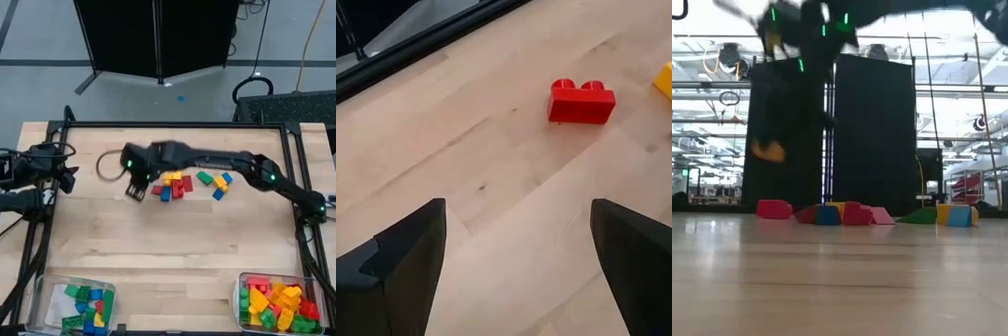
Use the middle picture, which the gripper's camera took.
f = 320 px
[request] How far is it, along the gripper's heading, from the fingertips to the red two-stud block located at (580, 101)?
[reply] about 227 mm
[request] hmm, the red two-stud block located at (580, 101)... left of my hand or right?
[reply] right
